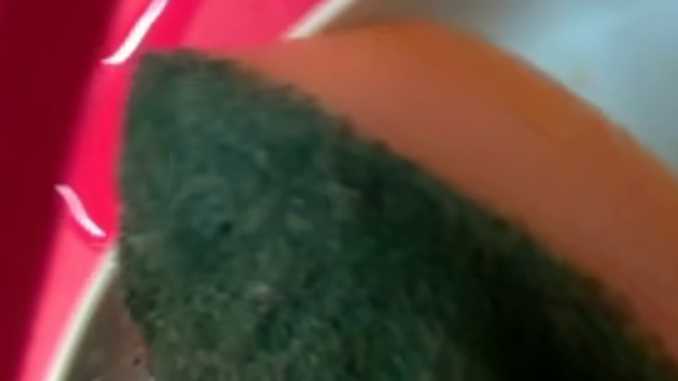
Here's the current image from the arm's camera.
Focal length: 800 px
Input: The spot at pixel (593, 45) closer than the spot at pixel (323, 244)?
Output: No
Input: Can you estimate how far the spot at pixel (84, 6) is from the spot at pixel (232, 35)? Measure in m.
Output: Approximately 0.017 m
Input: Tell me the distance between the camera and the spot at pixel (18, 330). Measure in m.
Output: Approximately 0.098 m
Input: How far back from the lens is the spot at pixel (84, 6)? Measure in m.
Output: Approximately 0.088 m
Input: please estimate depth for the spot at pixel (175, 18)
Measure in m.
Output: Approximately 0.092 m
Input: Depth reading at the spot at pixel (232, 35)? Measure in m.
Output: Approximately 0.093 m
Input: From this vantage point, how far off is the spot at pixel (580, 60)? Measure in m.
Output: Approximately 0.090 m
